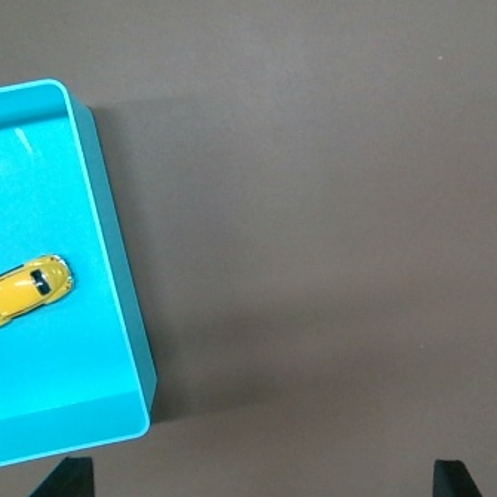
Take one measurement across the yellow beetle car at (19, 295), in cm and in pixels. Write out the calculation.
True span ≈ 4.4 cm
Edges: (9, 270), (27, 312)
Apparent span = √((27 − 9)² + (312 − 270)²) = 46 px
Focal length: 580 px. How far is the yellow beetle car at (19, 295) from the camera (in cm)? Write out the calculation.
Depth = focal length × true span ÷ apparent span = 580 × 4.4 ÷ 46 = 55.5 cm
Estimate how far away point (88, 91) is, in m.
0.567
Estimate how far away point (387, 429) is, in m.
0.642
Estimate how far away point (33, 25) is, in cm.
55.4
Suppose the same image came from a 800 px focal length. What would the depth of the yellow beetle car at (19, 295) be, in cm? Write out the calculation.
Depth = focal length × true span ÷ apparent span = 800 × 4.4 ÷ 46 = 76.5 cm
